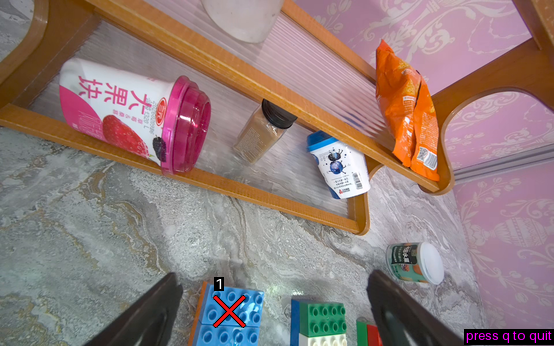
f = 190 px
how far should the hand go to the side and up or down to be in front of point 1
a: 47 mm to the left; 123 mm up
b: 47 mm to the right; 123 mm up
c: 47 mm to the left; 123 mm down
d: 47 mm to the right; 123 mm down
c: 47 mm to the left; 123 mm down
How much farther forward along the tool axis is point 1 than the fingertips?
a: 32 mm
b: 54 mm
b: 54 mm
